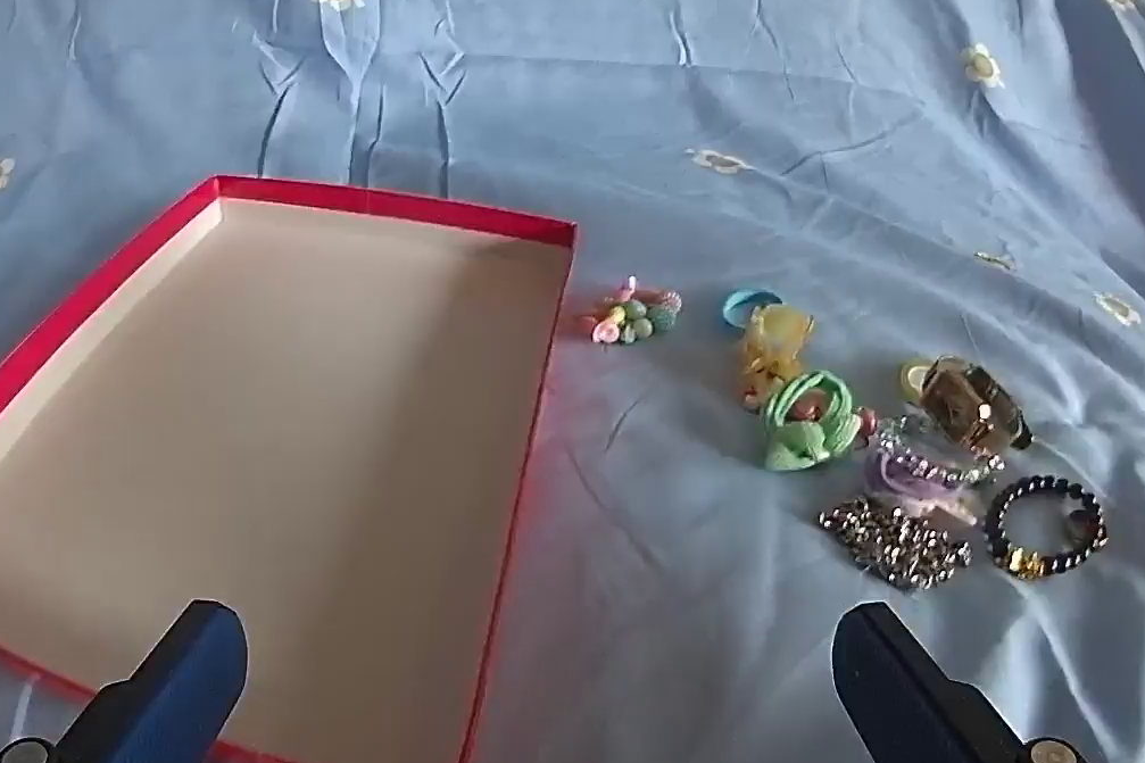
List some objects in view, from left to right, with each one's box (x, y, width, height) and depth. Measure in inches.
colorful bead bracelet: [582, 276, 100, 70]; 12.9 in
blue ring: [721, 289, 61, 43]; 13.7 in
green hair tie: [762, 371, 99, 100]; 10.0 in
purple hair tie: [864, 451, 110, 72]; 9.7 in
black bead bracelet: [984, 475, 125, 106]; 9.1 in

